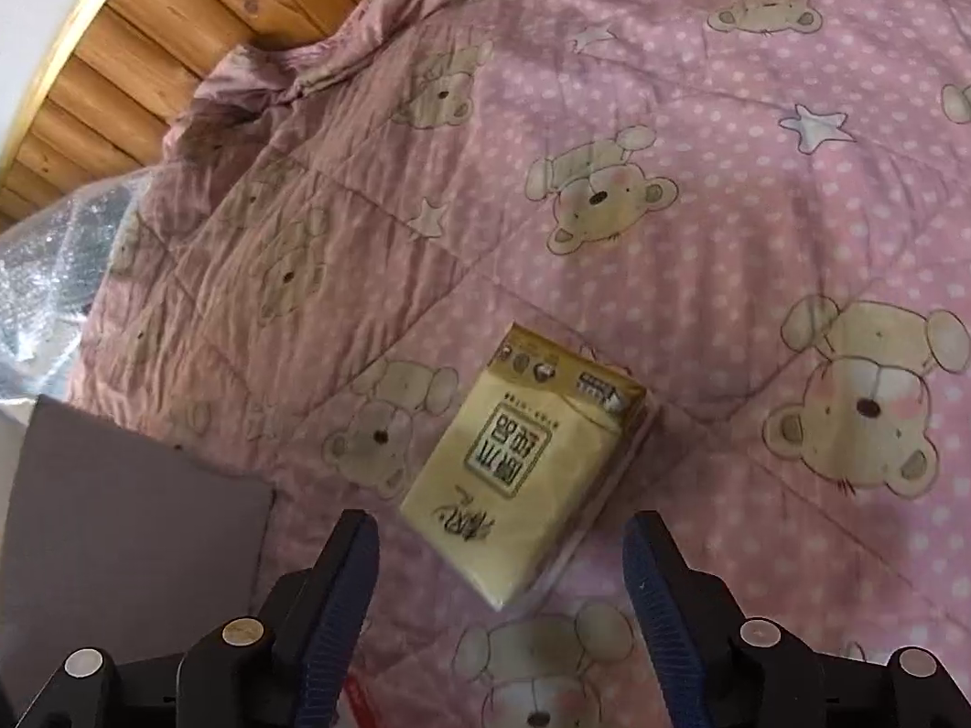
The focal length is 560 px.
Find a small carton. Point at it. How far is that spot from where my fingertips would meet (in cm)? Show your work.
Where the fingertips would meet: at (500, 531), depth: about 12.9 cm
Small carton: at (545, 419), depth: about 15.8 cm
Forward = object depth - fingertip depth = 15.8 - 12.9 = 2.9 cm
Right of the fingertips: about 1.3 cm
Down from the fingertips: about -2.4 cm
Straight-line distance = sqrt(forward^2 + right^2 + down^2) = sqrt(2.9^2 + 1.3^2 + (-2.4)^2) = 4.0 cm
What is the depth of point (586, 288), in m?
0.200
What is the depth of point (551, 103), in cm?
24.1
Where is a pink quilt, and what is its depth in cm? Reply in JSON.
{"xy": [856, 143], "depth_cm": 15.8}
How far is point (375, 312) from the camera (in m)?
0.258
